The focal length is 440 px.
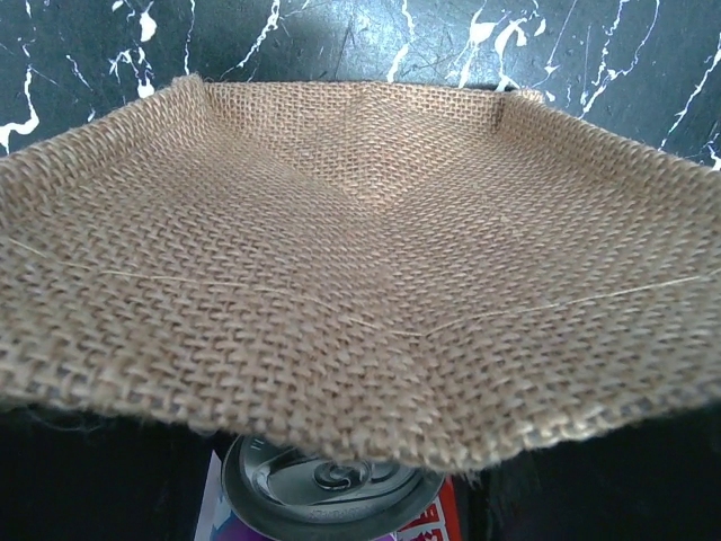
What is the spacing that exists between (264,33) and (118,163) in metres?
0.085

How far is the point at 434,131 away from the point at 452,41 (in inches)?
1.65

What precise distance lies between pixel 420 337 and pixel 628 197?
2.55 inches

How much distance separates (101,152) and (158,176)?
0.014m

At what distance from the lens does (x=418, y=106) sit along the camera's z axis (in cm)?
16.6

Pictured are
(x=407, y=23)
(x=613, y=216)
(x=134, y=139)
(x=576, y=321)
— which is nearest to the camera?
(x=576, y=321)

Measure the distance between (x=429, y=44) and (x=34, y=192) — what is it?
14.4cm

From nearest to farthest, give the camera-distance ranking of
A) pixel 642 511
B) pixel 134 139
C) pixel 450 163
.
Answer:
pixel 642 511 → pixel 134 139 → pixel 450 163

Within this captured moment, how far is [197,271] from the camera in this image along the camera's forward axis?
0.078 meters

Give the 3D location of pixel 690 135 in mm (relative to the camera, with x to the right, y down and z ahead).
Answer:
(150, -63, 199)

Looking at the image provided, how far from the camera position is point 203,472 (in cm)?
6.4

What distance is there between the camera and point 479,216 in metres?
0.112

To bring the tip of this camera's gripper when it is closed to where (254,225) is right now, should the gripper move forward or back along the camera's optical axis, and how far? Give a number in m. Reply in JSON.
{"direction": "back", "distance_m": 0.052}

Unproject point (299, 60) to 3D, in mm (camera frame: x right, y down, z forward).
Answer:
(-24, -82, 169)

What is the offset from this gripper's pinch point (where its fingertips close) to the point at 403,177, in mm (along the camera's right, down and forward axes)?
(22, -48, -7)

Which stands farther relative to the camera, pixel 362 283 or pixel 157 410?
pixel 362 283

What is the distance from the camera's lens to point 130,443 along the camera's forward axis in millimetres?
46

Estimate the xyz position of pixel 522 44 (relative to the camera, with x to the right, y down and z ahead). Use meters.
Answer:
(0.064, -0.092, 0.175)

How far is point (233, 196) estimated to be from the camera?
109 mm

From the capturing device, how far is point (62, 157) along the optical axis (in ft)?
0.316

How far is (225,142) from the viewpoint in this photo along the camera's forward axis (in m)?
0.148

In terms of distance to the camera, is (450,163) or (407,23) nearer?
(450,163)

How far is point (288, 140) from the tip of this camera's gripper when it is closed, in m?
0.066

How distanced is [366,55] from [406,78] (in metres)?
0.018

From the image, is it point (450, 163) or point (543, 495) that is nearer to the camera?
point (543, 495)

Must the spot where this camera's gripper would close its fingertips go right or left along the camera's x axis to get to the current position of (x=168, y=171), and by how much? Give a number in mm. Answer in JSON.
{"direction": "left", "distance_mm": 42}

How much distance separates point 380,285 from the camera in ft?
0.291
